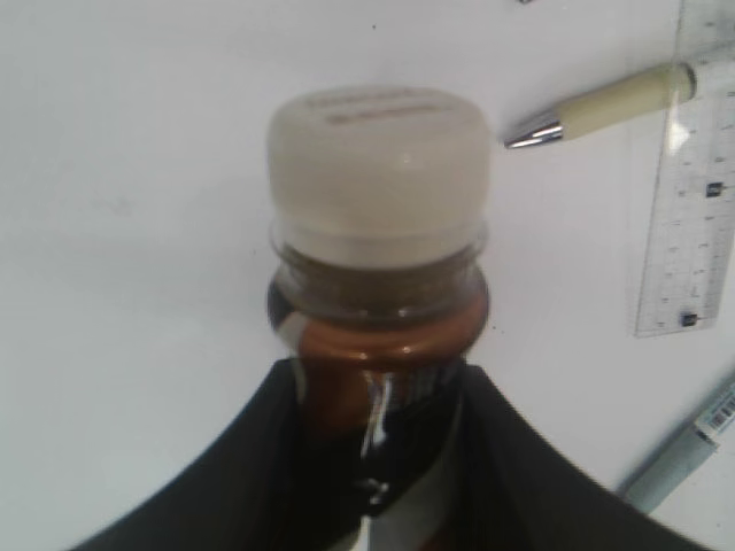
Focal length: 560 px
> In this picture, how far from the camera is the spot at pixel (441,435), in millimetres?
93 mm
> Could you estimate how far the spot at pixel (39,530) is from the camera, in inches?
9.0 in
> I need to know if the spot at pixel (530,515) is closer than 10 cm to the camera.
yes
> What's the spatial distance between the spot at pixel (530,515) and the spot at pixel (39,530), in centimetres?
23.4 cm
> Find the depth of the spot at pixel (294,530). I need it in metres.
0.086 m
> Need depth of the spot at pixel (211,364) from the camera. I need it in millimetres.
205 mm
